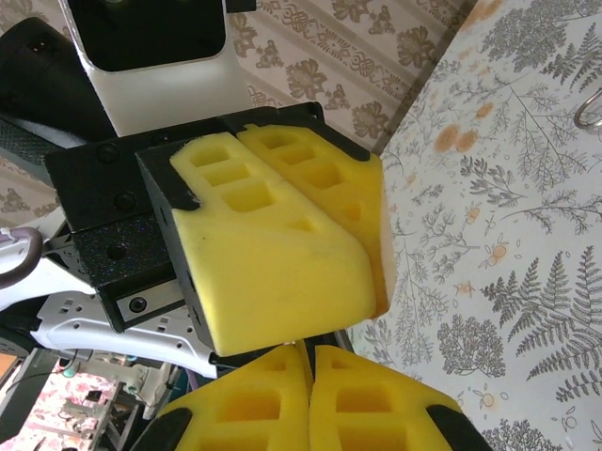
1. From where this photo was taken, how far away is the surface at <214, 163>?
9.0 cm
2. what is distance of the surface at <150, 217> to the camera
11.7 cm
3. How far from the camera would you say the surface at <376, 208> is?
7.5 cm
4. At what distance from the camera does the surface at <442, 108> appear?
49.9 cm
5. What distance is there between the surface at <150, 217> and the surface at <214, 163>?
4.1 cm
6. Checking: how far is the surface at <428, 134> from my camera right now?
50.1 cm
